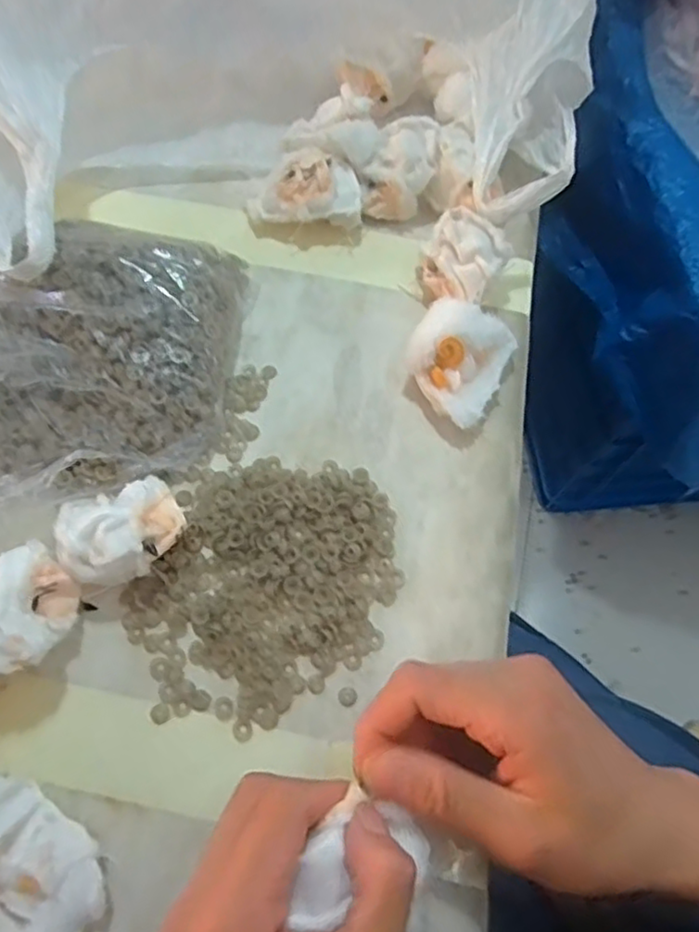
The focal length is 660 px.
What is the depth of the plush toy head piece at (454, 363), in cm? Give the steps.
Endpoints: (490, 313), (436, 413)
Real size ≈ 6.5 cm
Size in the image = √((490 − 436)² + (413 − 313)²) = 114 px
Depth = focal length × real size / size in the image = 660 × 6.5 / 114 = 37.6 cm
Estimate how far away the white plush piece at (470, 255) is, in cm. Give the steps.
Endpoints: (483, 217), (432, 300)
Real size ≈ 5.9 cm
Size in the image = √((483 − 432)² + (300 − 217)²) = 97 px
Depth = focal length × real size / size in the image = 660 × 5.9 / 97 = 40.1 cm
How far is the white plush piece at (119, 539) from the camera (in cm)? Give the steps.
Endpoints: (56, 557), (184, 516)
Real size ≈ 6.7 cm
Size in the image = √((184 − 56)² + (557 − 516)²) = 134 px
Depth = focal length × real size / size in the image = 660 × 6.7 / 134 = 33.0 cm
